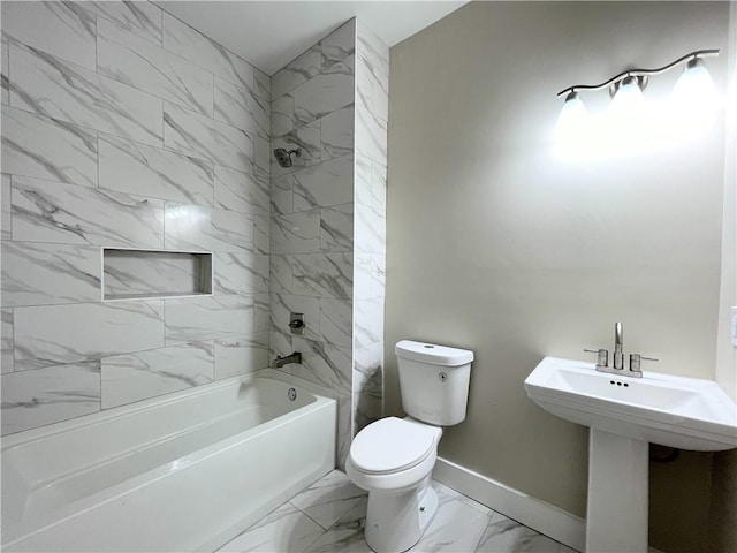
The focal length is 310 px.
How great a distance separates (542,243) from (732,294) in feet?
2.04

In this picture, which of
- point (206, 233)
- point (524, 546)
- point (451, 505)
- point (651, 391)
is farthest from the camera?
point (206, 233)

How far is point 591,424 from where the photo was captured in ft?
3.55

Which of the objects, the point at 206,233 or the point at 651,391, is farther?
the point at 206,233

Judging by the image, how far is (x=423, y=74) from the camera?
1.89m

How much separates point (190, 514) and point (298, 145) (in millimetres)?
2055

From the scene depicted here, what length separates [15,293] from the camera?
1366 millimetres

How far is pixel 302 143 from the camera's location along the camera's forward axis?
2105 millimetres

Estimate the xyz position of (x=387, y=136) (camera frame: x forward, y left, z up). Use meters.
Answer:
(2.05, -0.12, 0.92)

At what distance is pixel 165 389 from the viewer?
5.94ft

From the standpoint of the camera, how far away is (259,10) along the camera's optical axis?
1745 millimetres

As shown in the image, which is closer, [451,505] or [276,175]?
[451,505]

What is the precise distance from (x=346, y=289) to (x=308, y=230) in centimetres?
51

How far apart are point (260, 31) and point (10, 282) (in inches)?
72.3

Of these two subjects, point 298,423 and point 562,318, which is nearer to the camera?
point 562,318

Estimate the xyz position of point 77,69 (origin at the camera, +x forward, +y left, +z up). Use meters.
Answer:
(1.50, 1.40, 0.99)

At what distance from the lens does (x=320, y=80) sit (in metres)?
1.99

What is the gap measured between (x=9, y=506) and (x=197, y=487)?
0.66 m

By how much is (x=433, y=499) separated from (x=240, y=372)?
4.72 feet

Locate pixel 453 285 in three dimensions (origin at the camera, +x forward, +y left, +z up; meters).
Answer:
(1.76, -0.48, -0.05)

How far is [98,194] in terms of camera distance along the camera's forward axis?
1572mm

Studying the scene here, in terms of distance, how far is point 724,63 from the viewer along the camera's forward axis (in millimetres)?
1107

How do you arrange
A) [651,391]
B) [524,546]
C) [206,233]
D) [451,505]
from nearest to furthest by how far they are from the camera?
[651,391] → [524,546] → [451,505] → [206,233]
